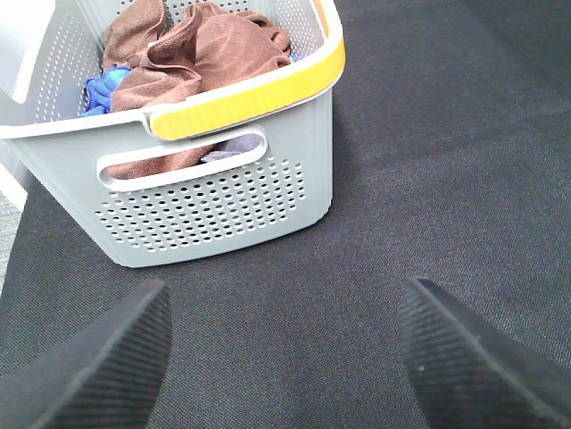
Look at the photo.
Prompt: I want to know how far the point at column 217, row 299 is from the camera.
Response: 15.7 inches

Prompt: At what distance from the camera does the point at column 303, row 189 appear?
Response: 15.1 inches

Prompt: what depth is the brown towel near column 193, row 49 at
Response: 18.8 inches

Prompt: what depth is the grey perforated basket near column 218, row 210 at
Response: 14.7 inches

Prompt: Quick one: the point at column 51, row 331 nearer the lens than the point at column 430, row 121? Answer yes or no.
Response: yes

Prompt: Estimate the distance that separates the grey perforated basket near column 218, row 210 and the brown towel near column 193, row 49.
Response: 8.0 inches

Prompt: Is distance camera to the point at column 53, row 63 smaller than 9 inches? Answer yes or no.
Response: no

